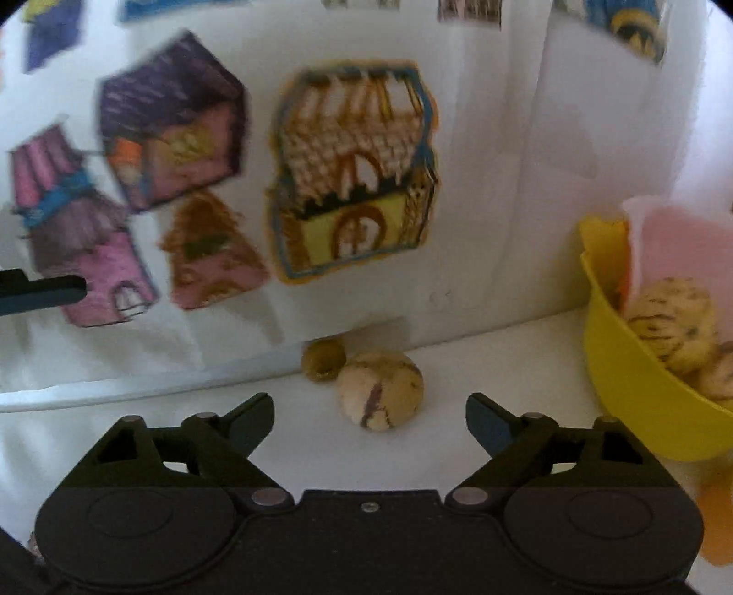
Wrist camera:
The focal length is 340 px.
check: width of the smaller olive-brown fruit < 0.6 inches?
No
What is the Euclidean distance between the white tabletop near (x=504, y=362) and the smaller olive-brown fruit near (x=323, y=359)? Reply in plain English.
They're about 5.1 inches apart.
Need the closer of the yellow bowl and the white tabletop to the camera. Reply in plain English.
Going with the yellow bowl.
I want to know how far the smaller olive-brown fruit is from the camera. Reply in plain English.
It's 8.4 inches away.
